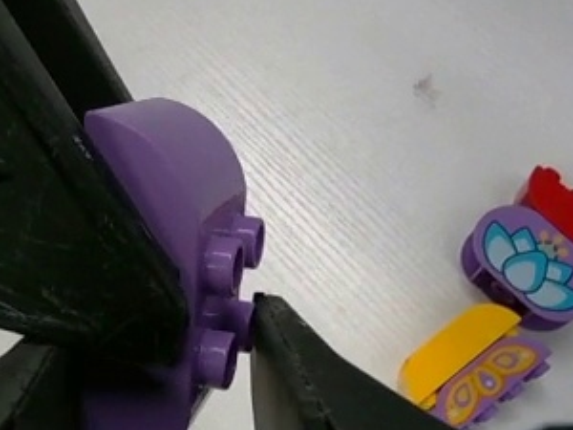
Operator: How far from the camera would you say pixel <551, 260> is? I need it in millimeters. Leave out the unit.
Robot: 372
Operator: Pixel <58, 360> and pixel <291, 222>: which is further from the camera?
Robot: pixel <291, 222>
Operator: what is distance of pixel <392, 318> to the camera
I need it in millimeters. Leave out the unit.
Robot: 396
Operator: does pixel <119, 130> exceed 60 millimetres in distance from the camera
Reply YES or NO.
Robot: YES
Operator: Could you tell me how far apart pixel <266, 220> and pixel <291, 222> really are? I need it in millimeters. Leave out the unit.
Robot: 13
